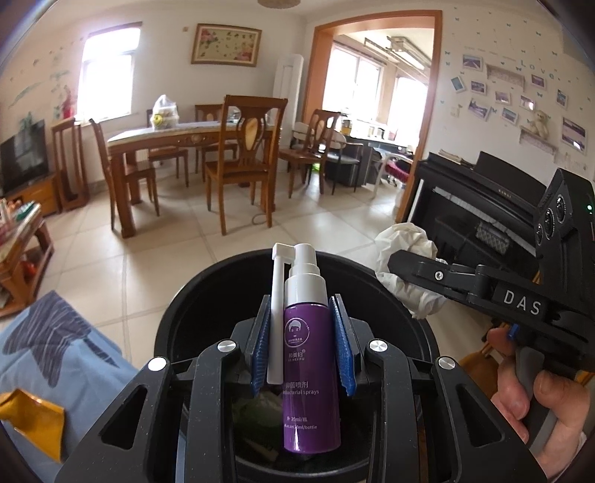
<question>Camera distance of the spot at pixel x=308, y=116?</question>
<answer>~306.9 centimeters</answer>
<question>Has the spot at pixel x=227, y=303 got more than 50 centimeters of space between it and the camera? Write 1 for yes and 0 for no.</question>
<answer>0</answer>
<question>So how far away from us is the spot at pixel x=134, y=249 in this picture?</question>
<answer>~136.6 centimeters</answer>
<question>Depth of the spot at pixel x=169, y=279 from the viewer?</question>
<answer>~120.2 centimeters</answer>
